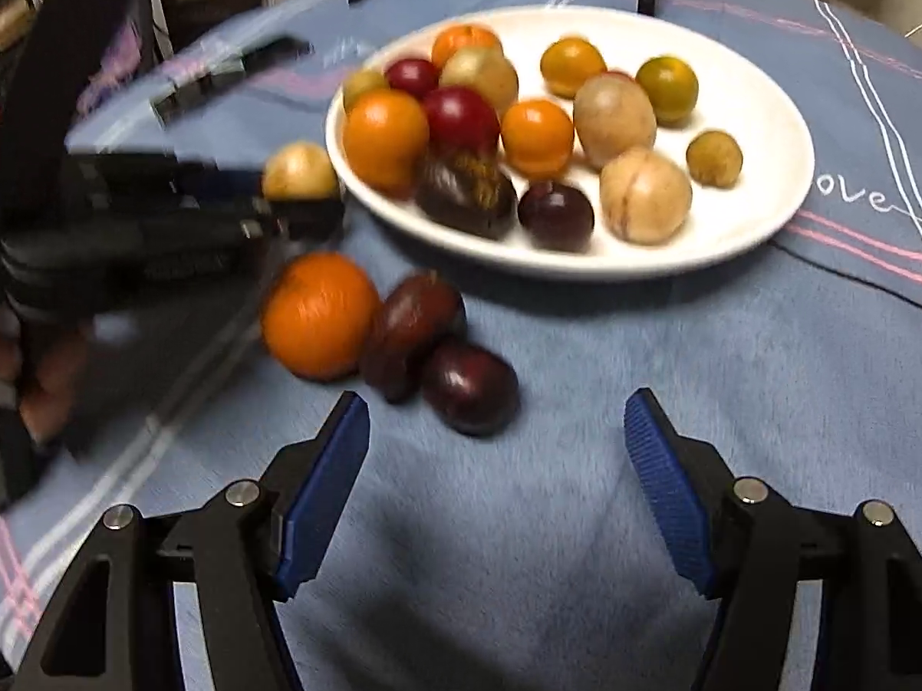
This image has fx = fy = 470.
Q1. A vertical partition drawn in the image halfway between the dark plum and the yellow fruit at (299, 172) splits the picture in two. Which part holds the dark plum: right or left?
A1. right

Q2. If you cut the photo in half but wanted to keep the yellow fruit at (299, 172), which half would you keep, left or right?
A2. left

